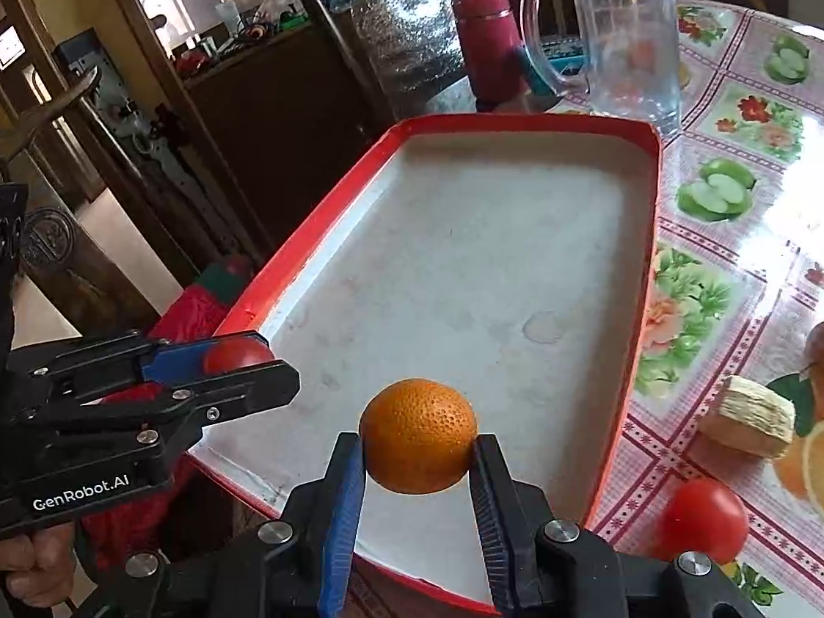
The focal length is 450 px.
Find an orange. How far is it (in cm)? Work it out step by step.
Location: (416, 429)
Edges: (409, 379), (429, 493)
Size in the image = sqrt((429 - 409)**2 + (493 - 379)**2) = 116 px
Physical size ~ 3.2 cm
Distance from the camera = focal length * physical size / size in the image = 450 * 3.2 / 116 = 12.4 cm
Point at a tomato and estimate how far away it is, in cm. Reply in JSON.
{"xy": [705, 518], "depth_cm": 11.4}
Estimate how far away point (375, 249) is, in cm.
29.1
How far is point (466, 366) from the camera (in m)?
0.210
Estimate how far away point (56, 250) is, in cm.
52.4
